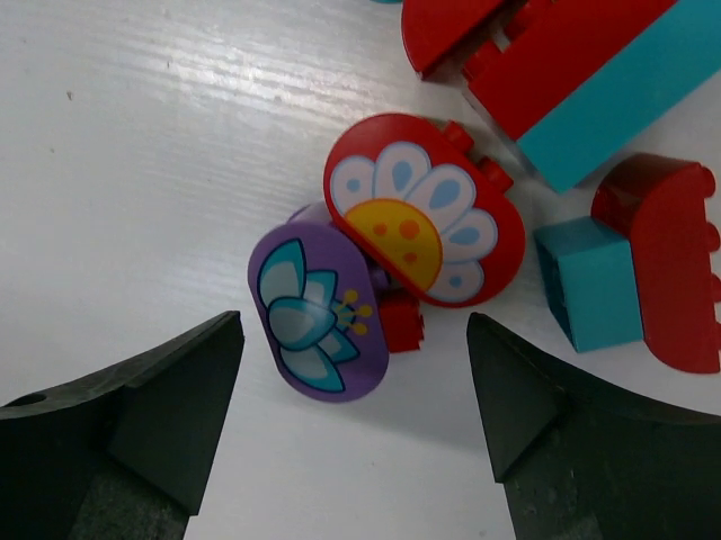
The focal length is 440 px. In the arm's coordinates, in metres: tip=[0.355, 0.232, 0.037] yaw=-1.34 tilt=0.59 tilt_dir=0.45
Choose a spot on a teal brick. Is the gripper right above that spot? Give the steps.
Teal brick: at (584, 258)
Going straight down, the gripper lands at: (352, 323)
Error right in the picture: about 0.067 m
Error up in the picture: about 0.028 m
Picture right, in the arm's axes = (cos(yaw), sin(yaw)) = (cos(-1.34), sin(-1.34)) = (0.229, -0.973)
Picture up, in the arm's axes = (-sin(yaw), cos(yaw)) = (0.973, 0.229)
Move = error right * picture right + error up * picture up = 0.067 * (0.229, -0.973) + 0.028 * (0.973, 0.229) = (0.043, -0.059) m
New position = tip + move = (0.355, 0.232) + (0.043, -0.059) = (0.398, 0.173) m
Length of the move = sqrt(0.043^2 + (-0.059)^2) = 0.073 m
Lined up (within 0.02 m)? 0.073 >= 0.02, so no
